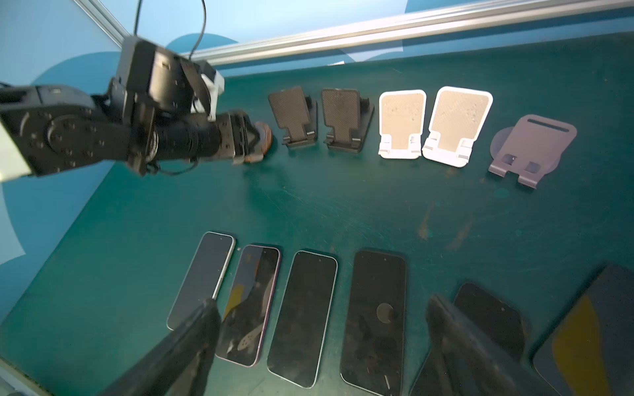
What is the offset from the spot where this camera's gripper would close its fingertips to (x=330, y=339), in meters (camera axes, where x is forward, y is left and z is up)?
(0.200, -0.018, -0.133)

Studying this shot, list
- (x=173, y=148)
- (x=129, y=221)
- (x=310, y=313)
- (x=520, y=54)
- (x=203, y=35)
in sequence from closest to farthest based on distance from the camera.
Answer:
1. (x=173, y=148)
2. (x=310, y=313)
3. (x=520, y=54)
4. (x=129, y=221)
5. (x=203, y=35)

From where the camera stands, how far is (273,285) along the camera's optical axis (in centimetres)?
34.4

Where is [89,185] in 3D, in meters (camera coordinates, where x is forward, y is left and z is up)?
(0.588, 0.602, 0.011)

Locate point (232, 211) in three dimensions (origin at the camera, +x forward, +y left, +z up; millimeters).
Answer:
(440, 165, -38)

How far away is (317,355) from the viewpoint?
0.288 m

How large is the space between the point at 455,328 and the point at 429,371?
0.241 m

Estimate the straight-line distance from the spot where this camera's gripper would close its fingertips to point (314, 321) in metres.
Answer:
0.244

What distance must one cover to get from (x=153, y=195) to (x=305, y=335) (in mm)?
465

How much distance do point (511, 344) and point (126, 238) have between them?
0.674m

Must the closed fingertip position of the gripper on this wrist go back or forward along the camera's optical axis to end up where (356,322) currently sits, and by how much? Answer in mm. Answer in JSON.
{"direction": "forward", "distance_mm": 199}

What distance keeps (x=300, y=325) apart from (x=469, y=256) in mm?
244

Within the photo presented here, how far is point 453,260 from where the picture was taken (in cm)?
29.9

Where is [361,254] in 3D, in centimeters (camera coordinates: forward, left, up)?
(33.3, -6.8, -8.9)

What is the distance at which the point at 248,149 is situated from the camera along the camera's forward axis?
376mm

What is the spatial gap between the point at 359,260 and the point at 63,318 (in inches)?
22.33

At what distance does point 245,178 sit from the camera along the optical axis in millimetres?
473

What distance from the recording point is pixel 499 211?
1.024 feet

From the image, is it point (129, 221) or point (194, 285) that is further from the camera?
point (129, 221)

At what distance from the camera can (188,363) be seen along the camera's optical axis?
0.259ft

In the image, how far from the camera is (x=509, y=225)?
30.0 cm

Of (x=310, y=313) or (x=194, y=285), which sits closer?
(x=310, y=313)

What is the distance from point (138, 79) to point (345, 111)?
11.27 inches

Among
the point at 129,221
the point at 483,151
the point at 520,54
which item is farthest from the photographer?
the point at 129,221

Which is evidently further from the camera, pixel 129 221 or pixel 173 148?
pixel 129 221

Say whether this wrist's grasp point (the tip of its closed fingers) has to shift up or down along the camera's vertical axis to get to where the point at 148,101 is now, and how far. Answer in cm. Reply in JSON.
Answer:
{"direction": "up", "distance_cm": 14.4}

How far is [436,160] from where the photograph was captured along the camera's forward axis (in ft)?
1.189
